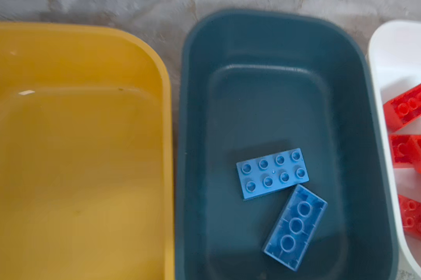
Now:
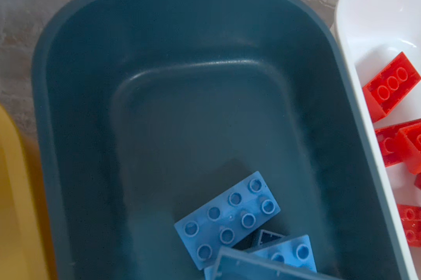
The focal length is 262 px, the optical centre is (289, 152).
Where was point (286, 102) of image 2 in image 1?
[325, 104]
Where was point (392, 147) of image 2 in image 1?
[404, 151]
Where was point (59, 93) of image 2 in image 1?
[192, 64]
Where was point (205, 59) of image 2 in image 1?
[273, 64]
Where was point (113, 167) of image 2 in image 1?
[203, 122]
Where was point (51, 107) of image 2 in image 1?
[189, 70]
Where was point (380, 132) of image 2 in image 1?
[395, 137]
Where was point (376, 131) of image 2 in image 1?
[391, 134]
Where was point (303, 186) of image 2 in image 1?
[328, 167]
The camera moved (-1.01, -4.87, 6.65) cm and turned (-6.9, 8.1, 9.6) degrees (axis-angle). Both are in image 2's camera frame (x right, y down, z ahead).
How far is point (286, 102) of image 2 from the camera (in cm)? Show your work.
Same point in image 1: (325, 104)
Lens distortion: small
With the camera's turn undone = (325, 104) rotated by (6.9, -8.1, -9.6) degrees = (277, 69)
Parallax in y = 69 − 102 = -33 px
Pixels from centre = 69 − 152 = -83 px
Depth = (focal length × move down − pixels from centre × move ahead) ÷ parallax = (262 × (-4.87) − (-83) × 6.65) ÷ (-33) = (-1275.94 − (-551.95)) ÷ (-33) = -723.99 ÷ (-33) = 21.9 cm
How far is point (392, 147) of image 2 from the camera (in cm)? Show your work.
Same point in image 1: (404, 151)
Lens distortion: small
With the camera's turn undone = (404, 151) rotated by (6.9, -8.1, -9.6) degrees = (359, 105)
Parallax in y = 105 − 147 = -42 px
Pixels from centre = 105 − 152 = -47 px
Depth = (focal length × move down − pixels from centre × move ahead) ÷ parallax = (262 × (-4.87) − (-47) × 6.65) ÷ (-42) = (-1275.94 − (-312.55)) ÷ (-42) = -963.39 ÷ (-42) = 22.9 cm
